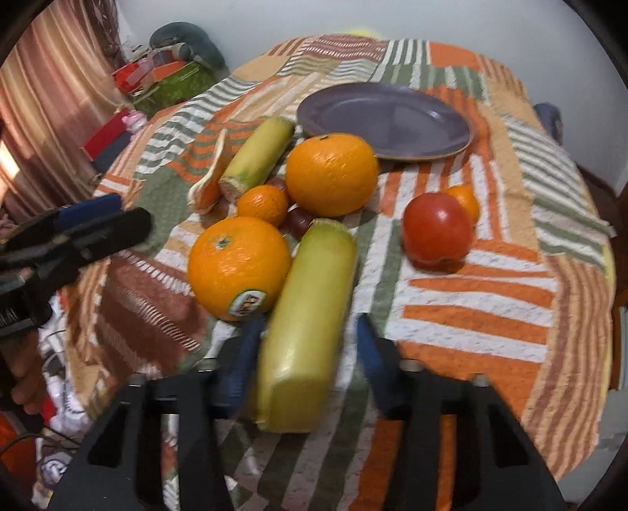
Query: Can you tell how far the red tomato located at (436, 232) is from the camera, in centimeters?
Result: 12.5 cm
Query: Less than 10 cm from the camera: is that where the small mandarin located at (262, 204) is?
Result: no
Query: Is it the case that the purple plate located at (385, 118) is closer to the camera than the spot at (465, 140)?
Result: no
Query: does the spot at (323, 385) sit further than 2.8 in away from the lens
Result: yes
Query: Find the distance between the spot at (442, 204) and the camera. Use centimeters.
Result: 12.6 cm
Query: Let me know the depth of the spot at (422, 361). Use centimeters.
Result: 10.8 cm
